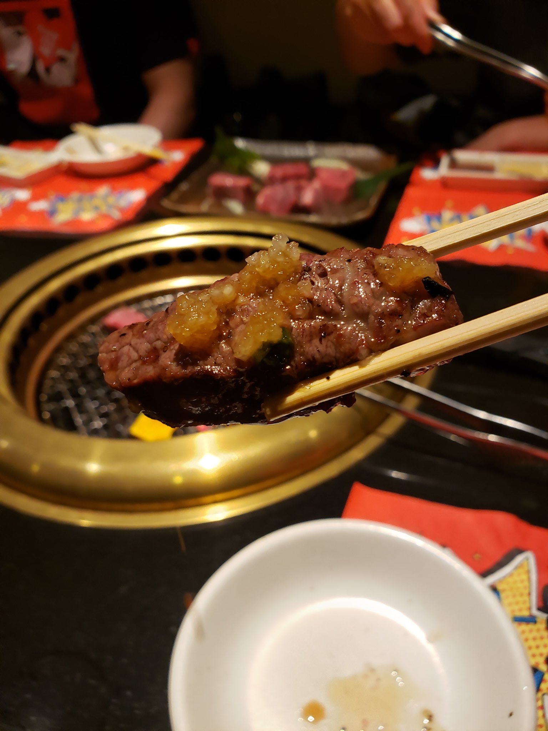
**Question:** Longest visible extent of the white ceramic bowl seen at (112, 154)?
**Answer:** 13.0 centimeters

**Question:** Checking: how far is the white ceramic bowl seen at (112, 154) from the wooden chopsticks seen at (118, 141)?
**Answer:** 2.1 centimeters

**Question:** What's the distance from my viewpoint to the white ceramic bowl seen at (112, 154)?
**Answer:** 78.9 centimeters

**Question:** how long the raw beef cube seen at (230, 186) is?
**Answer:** 5.0 centimeters

